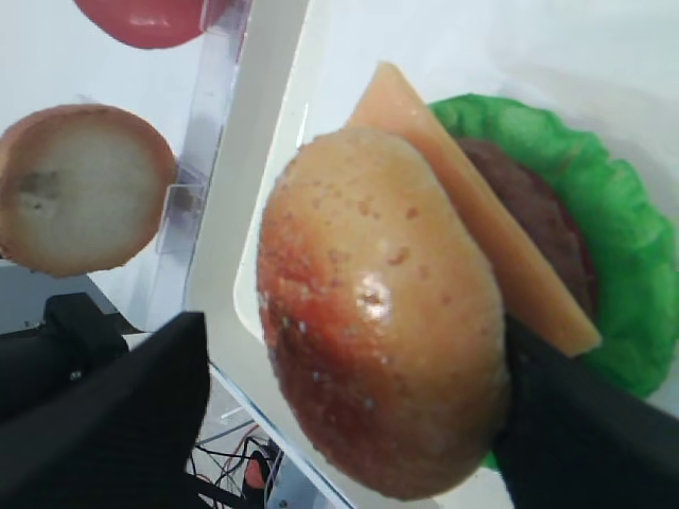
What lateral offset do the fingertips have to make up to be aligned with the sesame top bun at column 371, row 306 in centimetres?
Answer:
Right: 0.5 cm
